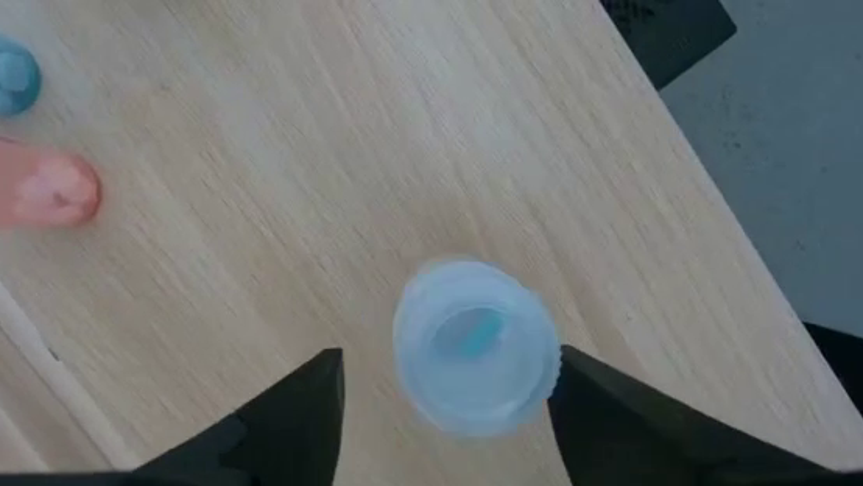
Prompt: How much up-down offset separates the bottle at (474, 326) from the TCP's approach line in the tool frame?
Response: 1.6 cm up

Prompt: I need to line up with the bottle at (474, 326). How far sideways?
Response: 0.3 cm right

